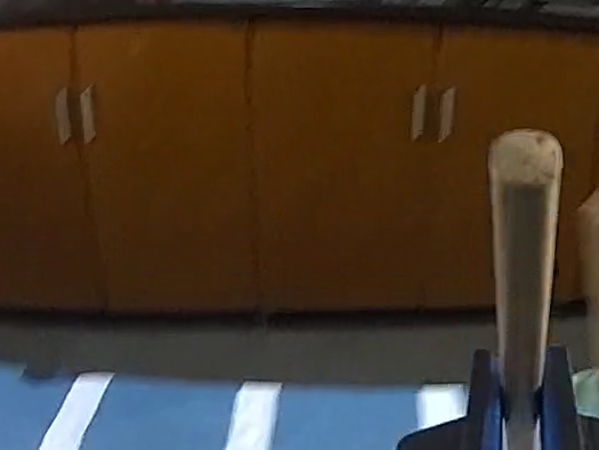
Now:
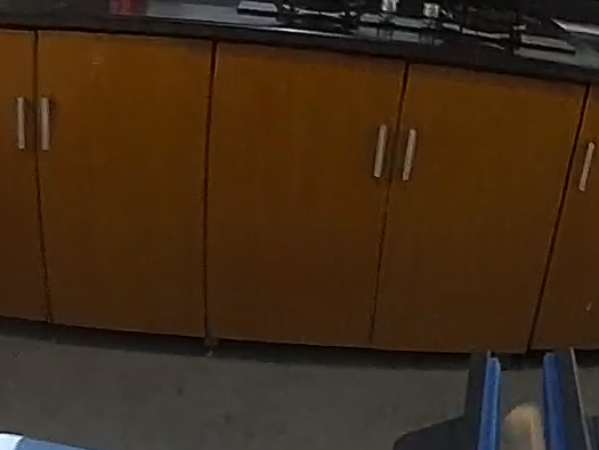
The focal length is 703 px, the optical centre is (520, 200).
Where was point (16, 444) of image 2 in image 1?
[108, 382]
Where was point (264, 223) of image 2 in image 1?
[310, 192]
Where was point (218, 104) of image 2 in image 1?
[258, 81]
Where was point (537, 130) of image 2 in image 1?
[569, 82]
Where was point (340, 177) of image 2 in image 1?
[381, 142]
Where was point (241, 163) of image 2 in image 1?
[284, 136]
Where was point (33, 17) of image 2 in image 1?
[69, 14]
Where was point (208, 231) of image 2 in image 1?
[256, 205]
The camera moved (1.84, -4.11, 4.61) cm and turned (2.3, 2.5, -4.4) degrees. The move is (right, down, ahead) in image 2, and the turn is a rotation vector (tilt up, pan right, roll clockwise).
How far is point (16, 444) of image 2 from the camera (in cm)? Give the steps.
In image 1: (108, 382)
Lens distortion: too large to triangulate
Depth by eye ≈ 37.2 cm
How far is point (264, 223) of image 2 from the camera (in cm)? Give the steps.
In image 1: (310, 192)
Lens distortion: too large to triangulate
Depth by eye ≈ 137.2 cm
